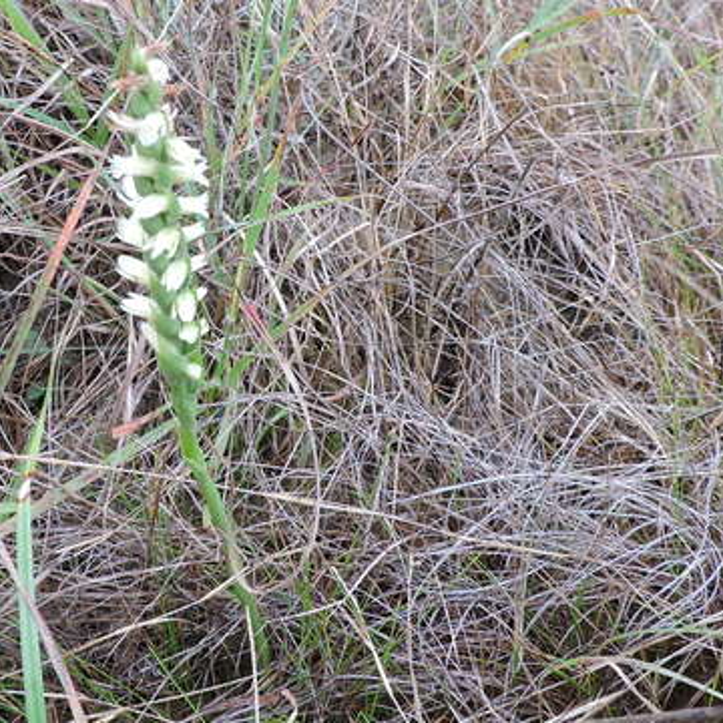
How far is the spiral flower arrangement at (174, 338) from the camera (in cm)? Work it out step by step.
Endpoints: (136, 51), (262, 652)
Real size ~ 18.1 cm
Apparent size = sqrt((262 - 136)**2 + (652 - 51)**2) = 614 px
Focal length ~ 900 px
Distance from the camera = focal length * real size / apparent size = 900 * 18.1 / 614 = 26.5 cm
